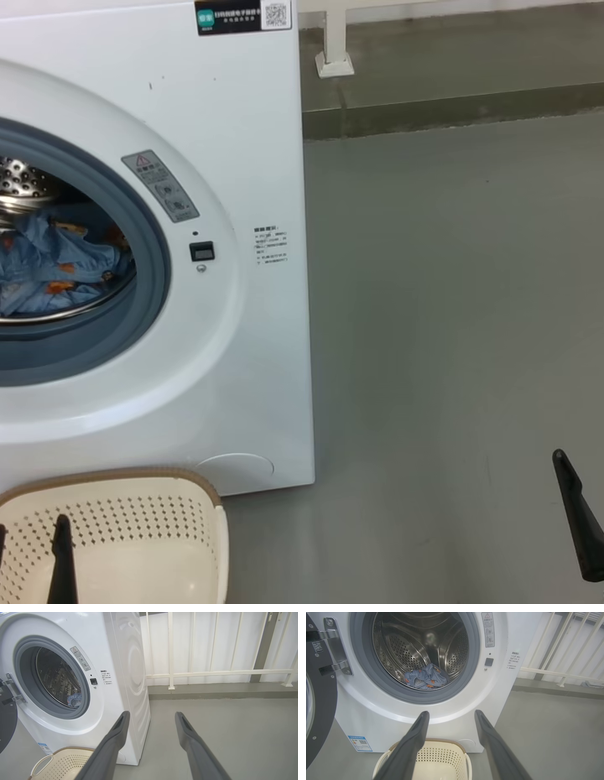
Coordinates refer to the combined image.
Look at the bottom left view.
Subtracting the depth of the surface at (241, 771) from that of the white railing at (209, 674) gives 62.2 centimetres.
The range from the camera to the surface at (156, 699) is 117.9 centimetres.
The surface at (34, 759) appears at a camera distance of 65.4 centimetres.
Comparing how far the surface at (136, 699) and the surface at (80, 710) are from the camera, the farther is the surface at (136, 699).
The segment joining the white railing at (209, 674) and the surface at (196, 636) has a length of 37.5 centimetres.
